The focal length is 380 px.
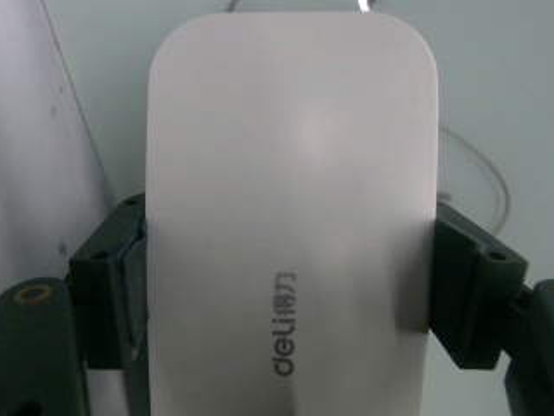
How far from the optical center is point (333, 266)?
0.269ft

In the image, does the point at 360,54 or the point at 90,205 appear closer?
the point at 360,54

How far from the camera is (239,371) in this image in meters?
0.082

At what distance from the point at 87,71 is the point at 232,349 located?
86 mm

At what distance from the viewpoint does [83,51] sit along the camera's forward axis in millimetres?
103

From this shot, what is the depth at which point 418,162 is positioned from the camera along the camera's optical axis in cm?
8.3

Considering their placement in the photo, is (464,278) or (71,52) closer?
(464,278)

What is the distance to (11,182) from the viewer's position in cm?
8.5

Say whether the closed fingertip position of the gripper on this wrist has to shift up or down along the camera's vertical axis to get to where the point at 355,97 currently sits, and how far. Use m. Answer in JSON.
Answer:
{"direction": "up", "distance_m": 0.030}

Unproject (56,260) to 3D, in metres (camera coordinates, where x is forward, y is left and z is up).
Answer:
(0.091, 0.056, -0.013)

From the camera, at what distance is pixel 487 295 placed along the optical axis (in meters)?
0.072

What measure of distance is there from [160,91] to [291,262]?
0.153 ft

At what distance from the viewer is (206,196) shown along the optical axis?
80 millimetres

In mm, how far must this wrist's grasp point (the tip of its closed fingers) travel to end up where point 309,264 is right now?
32

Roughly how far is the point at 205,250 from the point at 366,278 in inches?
1.39

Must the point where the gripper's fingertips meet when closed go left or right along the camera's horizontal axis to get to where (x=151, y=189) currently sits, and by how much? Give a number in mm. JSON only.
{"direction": "left", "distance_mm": 28}

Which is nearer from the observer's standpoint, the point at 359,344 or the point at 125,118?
the point at 359,344

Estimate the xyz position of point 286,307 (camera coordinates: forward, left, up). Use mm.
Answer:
(82, -2, -22)

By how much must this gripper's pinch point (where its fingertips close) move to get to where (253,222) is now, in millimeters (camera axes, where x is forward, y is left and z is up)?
(-32, 5, 3)

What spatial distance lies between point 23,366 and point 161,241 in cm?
3.8

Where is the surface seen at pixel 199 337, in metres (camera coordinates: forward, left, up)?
(0.082, 0.017, -0.028)

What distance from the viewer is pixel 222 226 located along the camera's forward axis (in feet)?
0.265

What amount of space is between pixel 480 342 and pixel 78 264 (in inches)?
3.00

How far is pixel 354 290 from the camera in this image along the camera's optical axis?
0.082 m
